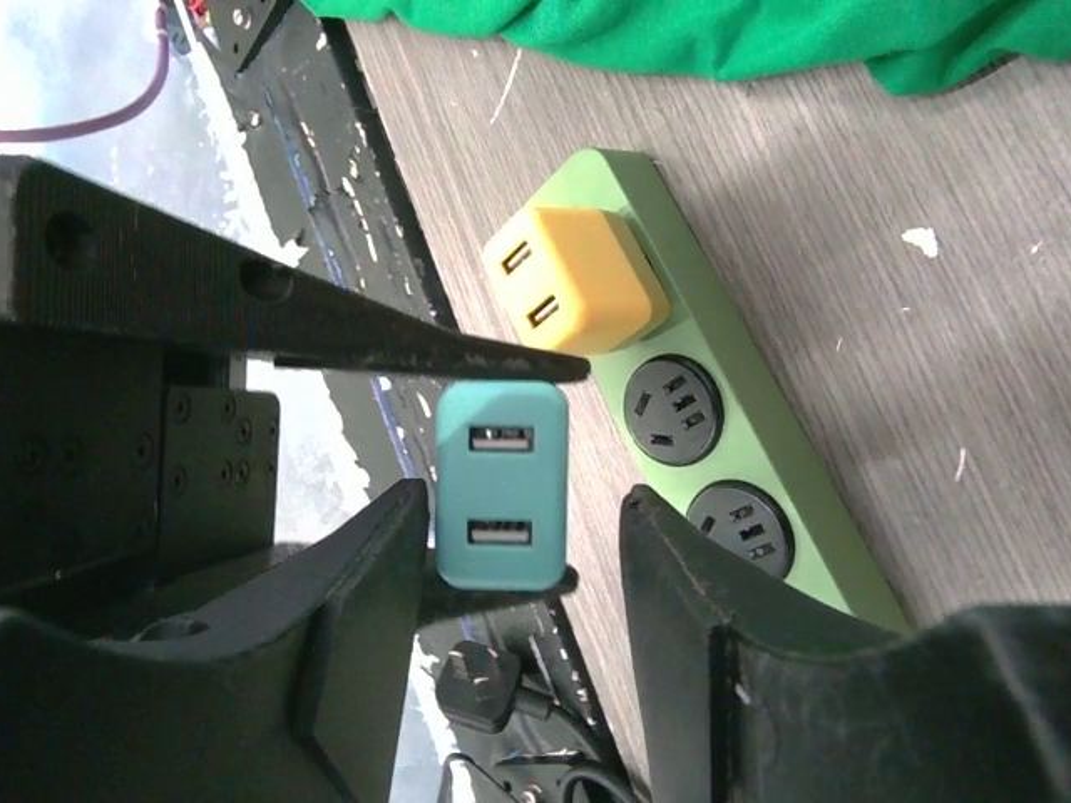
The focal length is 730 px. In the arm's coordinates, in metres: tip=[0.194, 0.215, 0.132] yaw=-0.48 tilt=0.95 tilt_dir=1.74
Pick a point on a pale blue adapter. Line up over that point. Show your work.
Pale blue adapter: at (499, 502)
Spot straight below the gripper: (518, 498)
Error right in the image: about 0.004 m
Error up in the image: about 0.002 m
Image right, in the arm's axes = (cos(yaw), sin(yaw)) = (cos(-0.48), sin(-0.48)) = (0.887, -0.462)
Image up, in the arm's axes = (-sin(yaw), cos(yaw)) = (0.462, 0.887)
Move = error right * image right + error up * image up = 0.004 * (0.887, -0.462) + 0.002 * (0.462, 0.887) = (0.004, 0.000) m
Target = tip + move = (0.194, 0.215) + (0.004, 0.000) = (0.198, 0.215) m
Distance to move = sqrt(0.004^2 + 0.000^2) = 0.004 m
Already lined up (within 0.02 m)? 0.004 < 0.02, so yes
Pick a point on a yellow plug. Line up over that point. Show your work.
Yellow plug: at (574, 280)
Spot straight below the gripper: (518, 498)
Error right in the image: about -0.024 m (measured in the arm's xy plane; from this camera angle, the point appears right of the landing spot)
Error up in the image: about 0.045 m
Image right, in the arm's axes = (cos(yaw), sin(yaw)) = (cos(-0.48), sin(-0.48)) = (0.887, -0.462)
Image up, in the arm's axes = (-sin(yaw), cos(yaw)) = (0.462, 0.887)
Move = error right * image right + error up * image up = -0.024 * (0.887, -0.462) + 0.045 * (0.462, 0.887) = (0.000, 0.051) m
Target = tip + move = (0.194, 0.215) + (0.000, 0.051) = (0.194, 0.266) m
Distance to move = sqrt(0.000^2 + 0.051^2) = 0.051 m
Already lined up (within 0.02 m)? 0.051 >= 0.02, so no
